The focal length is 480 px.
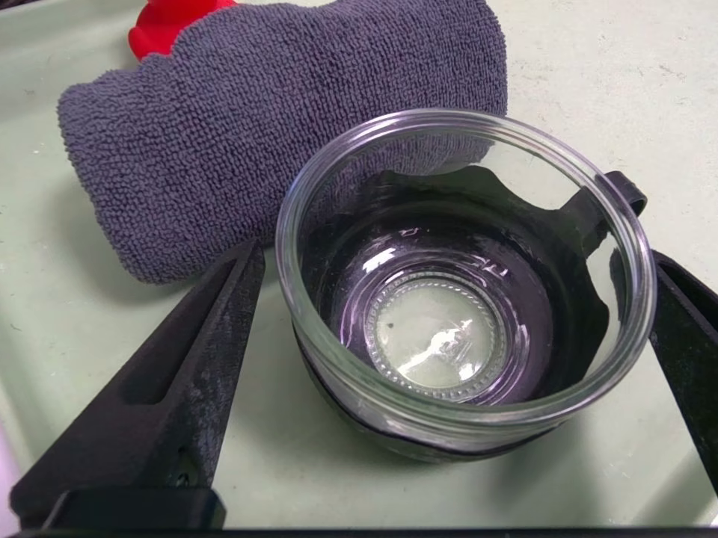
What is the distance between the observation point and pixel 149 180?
0.375 feet

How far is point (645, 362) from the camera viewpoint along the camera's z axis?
0.440 ft

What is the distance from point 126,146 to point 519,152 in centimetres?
9.1

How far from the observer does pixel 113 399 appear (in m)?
0.076

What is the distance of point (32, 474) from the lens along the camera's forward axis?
2.60 inches

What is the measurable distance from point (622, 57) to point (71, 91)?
217 millimetres

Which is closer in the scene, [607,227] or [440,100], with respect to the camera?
[607,227]

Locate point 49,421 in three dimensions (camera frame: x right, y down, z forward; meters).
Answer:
(-0.074, 0.037, 0.122)

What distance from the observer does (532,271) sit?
123mm

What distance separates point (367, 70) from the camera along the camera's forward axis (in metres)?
0.124

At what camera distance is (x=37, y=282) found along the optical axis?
14.2 centimetres

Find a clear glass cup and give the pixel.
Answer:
(442, 328)

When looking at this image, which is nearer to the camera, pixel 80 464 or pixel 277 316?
pixel 80 464

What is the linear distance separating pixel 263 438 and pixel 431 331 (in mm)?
53

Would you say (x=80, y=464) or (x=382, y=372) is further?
(x=382, y=372)

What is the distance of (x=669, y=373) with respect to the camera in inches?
3.74

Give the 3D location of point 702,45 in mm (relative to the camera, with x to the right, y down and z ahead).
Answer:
(168, -109, 219)

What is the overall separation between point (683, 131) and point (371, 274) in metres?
0.152
